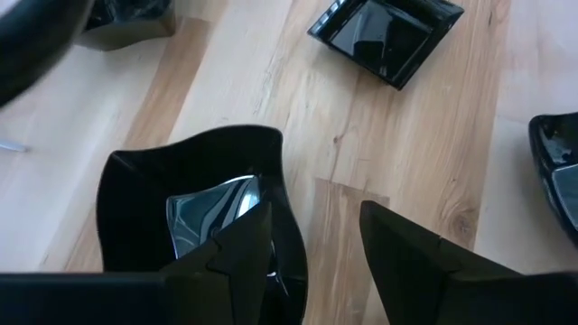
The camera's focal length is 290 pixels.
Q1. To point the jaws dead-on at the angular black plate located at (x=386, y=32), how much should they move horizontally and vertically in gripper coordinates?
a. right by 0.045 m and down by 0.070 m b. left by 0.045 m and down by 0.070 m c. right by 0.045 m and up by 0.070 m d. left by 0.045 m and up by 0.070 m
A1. c

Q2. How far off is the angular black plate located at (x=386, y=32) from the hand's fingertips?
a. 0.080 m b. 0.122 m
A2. b

